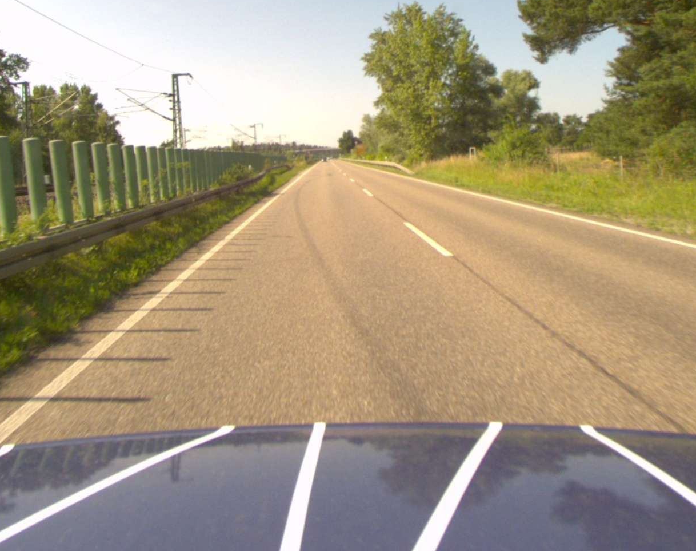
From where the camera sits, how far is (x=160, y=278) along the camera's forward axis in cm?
758

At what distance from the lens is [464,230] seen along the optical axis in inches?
438

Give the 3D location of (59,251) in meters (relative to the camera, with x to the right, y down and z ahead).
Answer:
(-3.59, -0.29, 6.35)

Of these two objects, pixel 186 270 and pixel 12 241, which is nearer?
pixel 12 241

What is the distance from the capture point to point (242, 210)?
51.3ft

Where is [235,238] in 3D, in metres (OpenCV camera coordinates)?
(-2.38, -0.76, 10.83)

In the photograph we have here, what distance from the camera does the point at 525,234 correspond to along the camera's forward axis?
34.7ft

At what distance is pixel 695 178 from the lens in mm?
16428

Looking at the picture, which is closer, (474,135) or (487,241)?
(487,241)

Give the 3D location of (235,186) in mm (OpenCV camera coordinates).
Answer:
(-4152, -3188, 18534)

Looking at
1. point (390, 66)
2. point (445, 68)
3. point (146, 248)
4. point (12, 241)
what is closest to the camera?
point (12, 241)

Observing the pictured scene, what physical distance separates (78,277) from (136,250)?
1643 millimetres

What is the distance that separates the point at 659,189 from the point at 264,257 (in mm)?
10756

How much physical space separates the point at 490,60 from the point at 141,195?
66.1m

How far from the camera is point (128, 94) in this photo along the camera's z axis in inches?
1620

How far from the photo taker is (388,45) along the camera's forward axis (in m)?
62.8

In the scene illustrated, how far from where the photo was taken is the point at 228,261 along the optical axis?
867 centimetres

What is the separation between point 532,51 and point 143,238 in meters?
20.9

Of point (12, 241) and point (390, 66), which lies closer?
point (12, 241)

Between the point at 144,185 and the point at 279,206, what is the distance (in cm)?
746

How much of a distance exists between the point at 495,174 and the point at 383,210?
13.7m

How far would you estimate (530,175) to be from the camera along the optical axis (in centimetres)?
2169

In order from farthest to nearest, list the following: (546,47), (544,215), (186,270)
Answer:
(546,47), (544,215), (186,270)
